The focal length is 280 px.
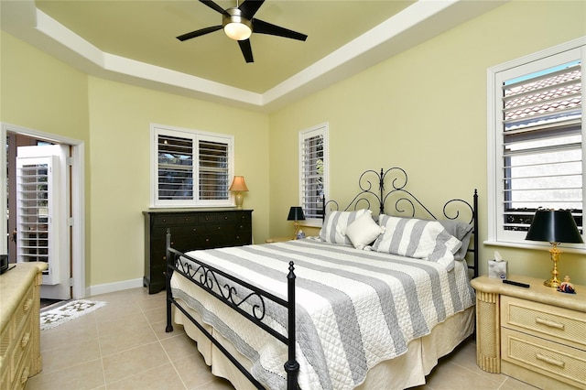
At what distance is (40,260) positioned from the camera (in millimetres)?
3650

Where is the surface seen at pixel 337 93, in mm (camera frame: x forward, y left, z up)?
(4074, -643, 1465)

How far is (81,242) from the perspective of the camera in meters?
3.70

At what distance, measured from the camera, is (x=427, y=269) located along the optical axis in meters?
2.09

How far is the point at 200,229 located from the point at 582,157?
13.8 feet

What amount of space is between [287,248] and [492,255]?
191 centimetres

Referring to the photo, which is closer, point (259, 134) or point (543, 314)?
point (543, 314)

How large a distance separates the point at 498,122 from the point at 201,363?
325 centimetres

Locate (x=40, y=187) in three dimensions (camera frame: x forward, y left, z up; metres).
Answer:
(3.62, 3.24, 0.10)

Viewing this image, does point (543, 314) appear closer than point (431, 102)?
Yes

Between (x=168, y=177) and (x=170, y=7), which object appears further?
(x=168, y=177)

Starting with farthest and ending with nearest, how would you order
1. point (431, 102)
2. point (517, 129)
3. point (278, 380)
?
point (431, 102) → point (517, 129) → point (278, 380)

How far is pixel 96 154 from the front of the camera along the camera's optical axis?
12.8 ft

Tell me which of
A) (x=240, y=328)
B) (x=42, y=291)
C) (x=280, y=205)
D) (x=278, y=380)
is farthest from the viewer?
(x=280, y=205)

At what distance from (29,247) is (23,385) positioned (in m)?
2.52

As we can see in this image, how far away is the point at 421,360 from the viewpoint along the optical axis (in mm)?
1907

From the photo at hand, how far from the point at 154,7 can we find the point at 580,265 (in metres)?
4.34

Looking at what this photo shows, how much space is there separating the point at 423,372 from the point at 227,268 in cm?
153

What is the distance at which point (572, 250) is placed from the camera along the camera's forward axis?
2.09 m

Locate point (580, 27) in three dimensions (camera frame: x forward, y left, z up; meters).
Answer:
(2.10, -2.15, 1.25)

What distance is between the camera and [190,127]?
4.67m

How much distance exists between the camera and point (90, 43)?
135 inches

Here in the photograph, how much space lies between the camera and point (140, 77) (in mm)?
3910
